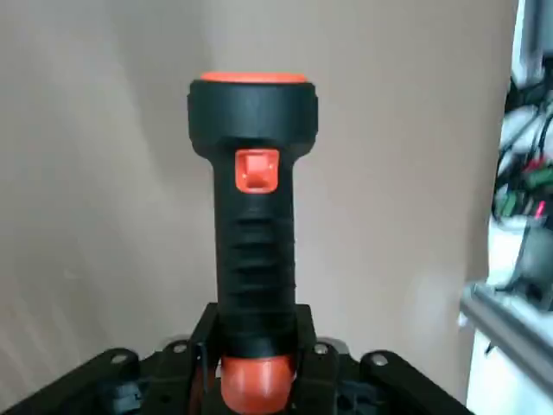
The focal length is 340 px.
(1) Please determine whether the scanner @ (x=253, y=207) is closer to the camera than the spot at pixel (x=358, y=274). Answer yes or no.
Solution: Yes.
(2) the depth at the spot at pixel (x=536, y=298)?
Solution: 42.7 cm.
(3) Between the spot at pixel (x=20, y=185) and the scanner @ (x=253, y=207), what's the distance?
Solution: 30.6 cm.
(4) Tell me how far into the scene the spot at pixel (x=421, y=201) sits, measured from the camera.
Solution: 40.9 cm.
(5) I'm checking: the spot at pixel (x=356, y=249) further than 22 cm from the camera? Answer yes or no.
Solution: Yes.
